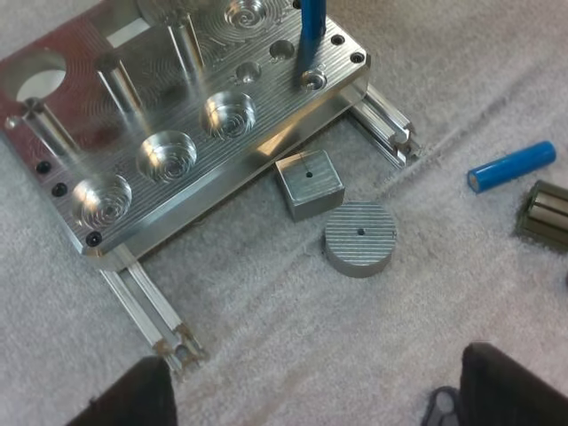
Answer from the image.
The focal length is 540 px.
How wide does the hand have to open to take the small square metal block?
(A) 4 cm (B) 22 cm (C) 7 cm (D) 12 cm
(A) 4 cm
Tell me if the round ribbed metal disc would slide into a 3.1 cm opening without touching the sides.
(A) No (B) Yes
(A) No
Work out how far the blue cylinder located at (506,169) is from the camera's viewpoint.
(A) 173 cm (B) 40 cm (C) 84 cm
(B) 40 cm
